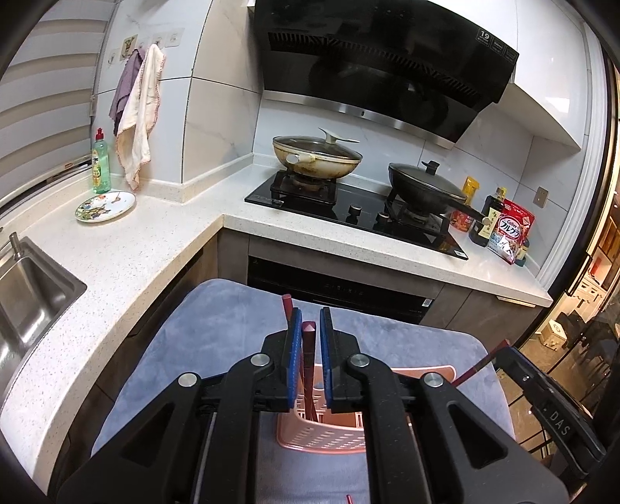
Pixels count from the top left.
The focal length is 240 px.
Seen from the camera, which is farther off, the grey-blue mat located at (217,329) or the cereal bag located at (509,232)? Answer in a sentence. Checking the grey-blue mat located at (217,329) against the cereal bag located at (509,232), the farther from the camera turns out to be the cereal bag.
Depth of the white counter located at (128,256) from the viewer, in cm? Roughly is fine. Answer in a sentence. Looking through the camera, the white counter located at (128,256) is about 37 centimetres away.
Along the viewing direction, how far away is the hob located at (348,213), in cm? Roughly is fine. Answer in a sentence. The depth at the hob located at (348,213) is 75 centimetres.
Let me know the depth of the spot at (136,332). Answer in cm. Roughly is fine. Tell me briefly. The depth at the spot at (136,332) is 31 centimetres.
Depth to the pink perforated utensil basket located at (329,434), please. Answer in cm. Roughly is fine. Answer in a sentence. The camera sees the pink perforated utensil basket located at (329,434) at a depth of 18 centimetres.
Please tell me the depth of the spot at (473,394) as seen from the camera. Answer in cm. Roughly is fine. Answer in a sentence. The spot at (473,394) lies at roughly 33 centimetres from the camera.
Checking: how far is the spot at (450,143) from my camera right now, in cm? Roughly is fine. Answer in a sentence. The z-distance from the camera to the spot at (450,143) is 86 centimetres.
